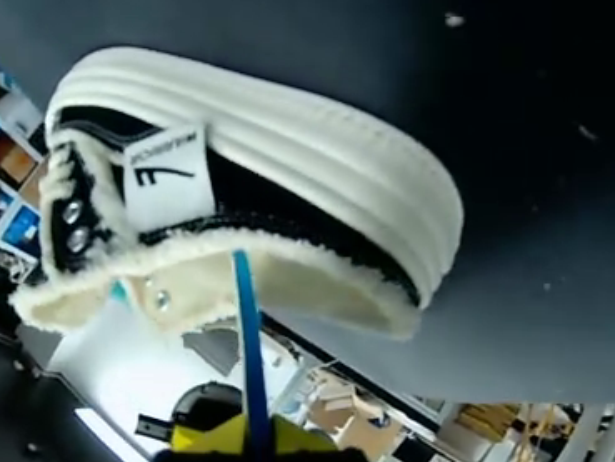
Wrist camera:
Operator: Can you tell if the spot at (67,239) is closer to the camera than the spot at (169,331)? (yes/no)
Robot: yes
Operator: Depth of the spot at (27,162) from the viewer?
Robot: 209.6 centimeters
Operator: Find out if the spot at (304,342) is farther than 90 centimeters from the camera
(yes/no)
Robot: yes
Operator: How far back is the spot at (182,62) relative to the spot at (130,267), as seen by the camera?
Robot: 2.7 centimeters
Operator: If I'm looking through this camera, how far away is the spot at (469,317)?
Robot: 17.9 centimeters
